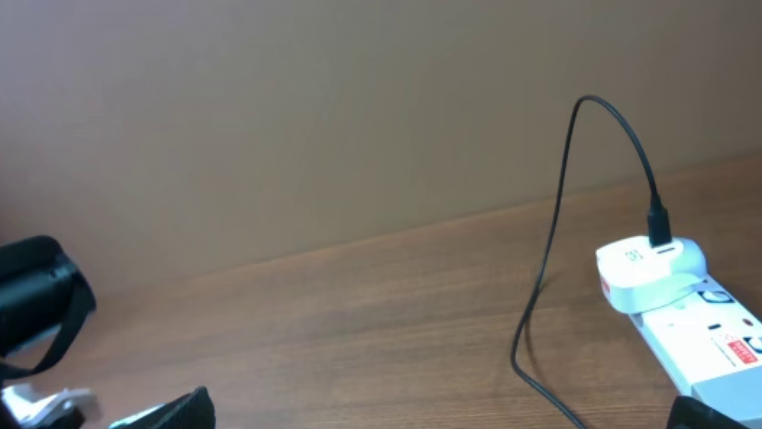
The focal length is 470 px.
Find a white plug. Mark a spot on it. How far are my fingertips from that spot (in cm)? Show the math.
Where the fingertips would meet: pixel (439, 417), depth: about 9.5 cm
White plug: pixel (649, 274), depth: about 31.7 cm
Forward = object depth - fingertip depth = 31.7 - 9.5 = 22.2 cm
Right of the fingertips: about 14.2 cm
Down from the fingertips: about -1.5 cm
Total distance = sqrt(forward^2 + right^2 + down^2) = sqrt(22.2^2 + 14.2^2 + (-1.5)^2) = 26.4 cm
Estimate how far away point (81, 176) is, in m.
0.752
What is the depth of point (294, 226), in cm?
71.8
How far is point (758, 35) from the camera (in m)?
0.485
